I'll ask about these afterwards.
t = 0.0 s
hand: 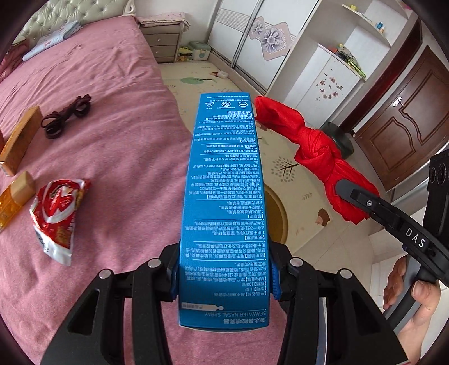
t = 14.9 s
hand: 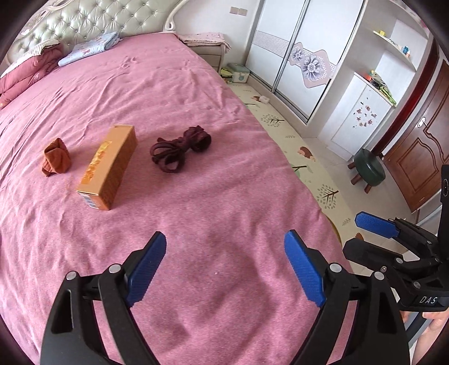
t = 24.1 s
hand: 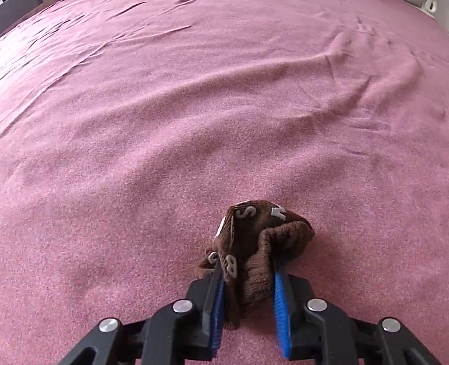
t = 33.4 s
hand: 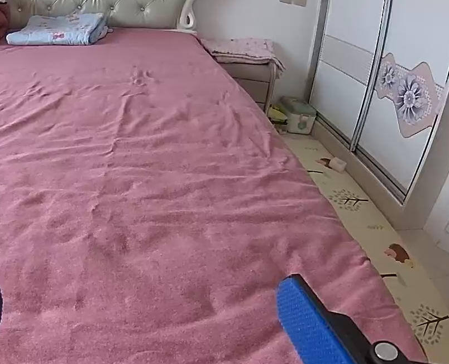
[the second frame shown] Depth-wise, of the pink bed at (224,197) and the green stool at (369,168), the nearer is the pink bed.
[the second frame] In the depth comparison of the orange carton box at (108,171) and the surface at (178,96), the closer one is the orange carton box at (108,171).
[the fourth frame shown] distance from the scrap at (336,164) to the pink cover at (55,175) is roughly 173 centimetres
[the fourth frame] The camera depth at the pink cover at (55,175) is 47 centimetres.
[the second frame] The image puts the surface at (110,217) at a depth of 17 centimetres.
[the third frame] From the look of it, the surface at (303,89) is 21 centimetres from the camera.
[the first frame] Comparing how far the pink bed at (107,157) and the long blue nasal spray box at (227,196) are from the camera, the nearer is the long blue nasal spray box.
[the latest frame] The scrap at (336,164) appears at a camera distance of 194 centimetres.
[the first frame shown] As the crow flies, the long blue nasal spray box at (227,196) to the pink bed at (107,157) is 17 centimetres.
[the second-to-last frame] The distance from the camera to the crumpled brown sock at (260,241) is 11 centimetres.
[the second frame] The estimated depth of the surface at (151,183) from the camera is 21 centimetres.
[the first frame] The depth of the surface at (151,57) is 38 centimetres.
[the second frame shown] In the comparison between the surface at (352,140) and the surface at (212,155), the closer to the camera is the surface at (212,155).
